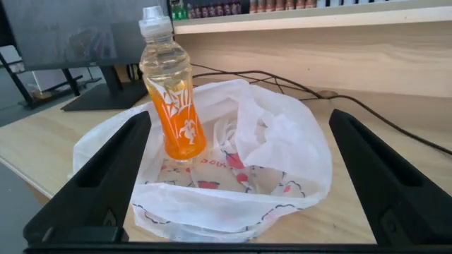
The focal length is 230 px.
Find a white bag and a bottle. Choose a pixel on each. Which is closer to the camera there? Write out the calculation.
White bag: at (259, 178), depth ≈ 32.3 cm
Bottle: at (165, 66), depth ≈ 29.2 cm
Depths: 29.2 < 32.3
Answer: bottle
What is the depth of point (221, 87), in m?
0.413
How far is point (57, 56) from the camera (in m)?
0.642
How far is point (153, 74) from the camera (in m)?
0.295
